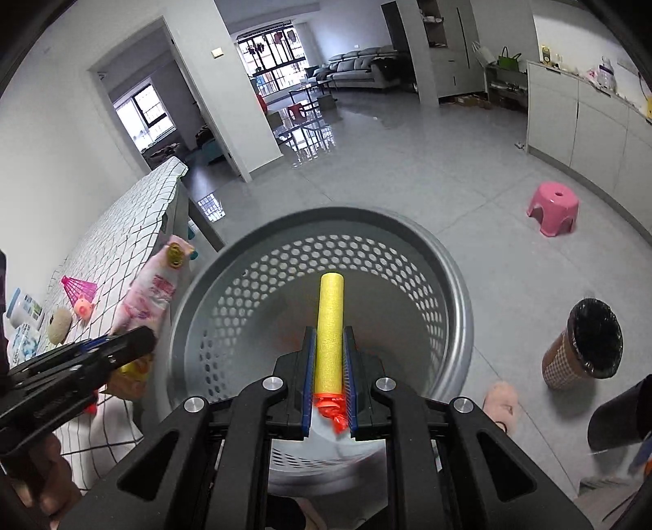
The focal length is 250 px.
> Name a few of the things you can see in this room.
Sofa, stool, basket, table, bins, cabinets
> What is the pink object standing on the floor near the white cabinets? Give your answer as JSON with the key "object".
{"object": "stool"}
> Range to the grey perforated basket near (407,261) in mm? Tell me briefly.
Somewhere near 228 mm.
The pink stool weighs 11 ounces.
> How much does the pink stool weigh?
The pink stool weighs 11 ounces.
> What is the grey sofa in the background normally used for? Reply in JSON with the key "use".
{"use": "sitting"}
